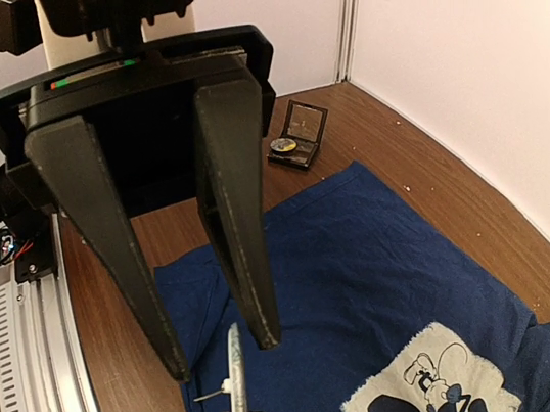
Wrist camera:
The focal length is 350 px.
toward the t-shirt at <411, 377>, the camera-relative depth direction for the small black hinged box at <294, 148>: closer
Horizontal move in the image needed to bring the t-shirt at <411, 377> to the small black hinged box at <294, 148>: left.
The small black hinged box at <294, 148> is the target; the vertical direction the t-shirt at <411, 377> needs to travel in the image is up.
